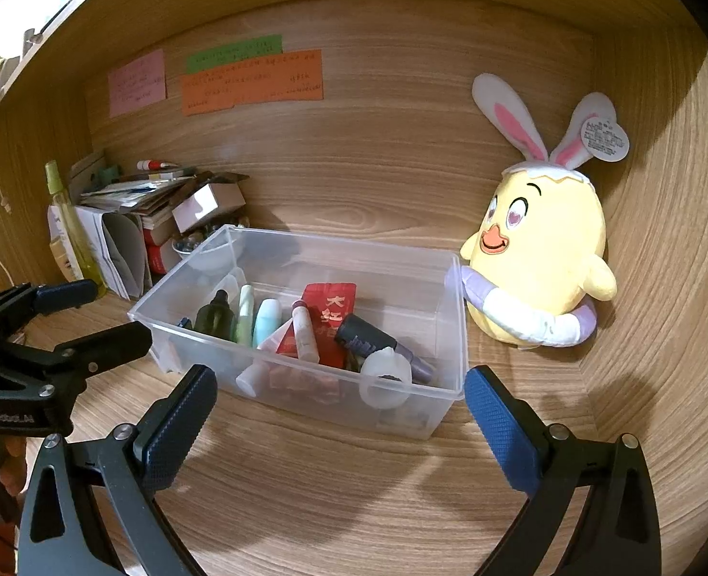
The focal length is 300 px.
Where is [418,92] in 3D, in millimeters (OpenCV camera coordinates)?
(74, -214, 270)

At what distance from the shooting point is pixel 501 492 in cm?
16.0

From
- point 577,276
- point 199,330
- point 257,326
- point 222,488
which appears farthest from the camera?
point 257,326

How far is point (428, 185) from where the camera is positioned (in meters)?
0.333

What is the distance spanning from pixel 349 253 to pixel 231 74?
0.280m

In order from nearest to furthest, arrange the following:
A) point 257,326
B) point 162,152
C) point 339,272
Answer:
point 257,326
point 339,272
point 162,152

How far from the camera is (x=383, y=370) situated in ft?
0.658

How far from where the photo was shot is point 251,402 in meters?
0.225

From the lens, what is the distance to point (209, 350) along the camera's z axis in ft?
0.601

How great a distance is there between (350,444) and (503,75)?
15.26 inches

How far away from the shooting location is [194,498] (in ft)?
0.494

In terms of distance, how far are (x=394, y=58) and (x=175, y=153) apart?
336 mm

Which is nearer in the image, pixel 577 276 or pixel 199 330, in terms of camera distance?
pixel 577 276

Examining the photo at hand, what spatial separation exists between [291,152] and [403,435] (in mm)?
333

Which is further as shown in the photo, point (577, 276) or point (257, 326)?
point (257, 326)

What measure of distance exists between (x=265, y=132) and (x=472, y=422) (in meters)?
0.388

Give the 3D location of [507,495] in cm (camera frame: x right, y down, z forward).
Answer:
(11.5, 15.2, 15.6)

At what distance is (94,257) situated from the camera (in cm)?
30.6

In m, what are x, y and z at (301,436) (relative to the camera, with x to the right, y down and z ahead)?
(-0.039, 0.114, 0.204)

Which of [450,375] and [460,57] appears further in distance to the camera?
[460,57]

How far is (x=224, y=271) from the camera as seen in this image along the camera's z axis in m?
0.324

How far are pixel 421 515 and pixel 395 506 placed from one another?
0.020 meters

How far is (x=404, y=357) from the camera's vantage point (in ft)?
0.709
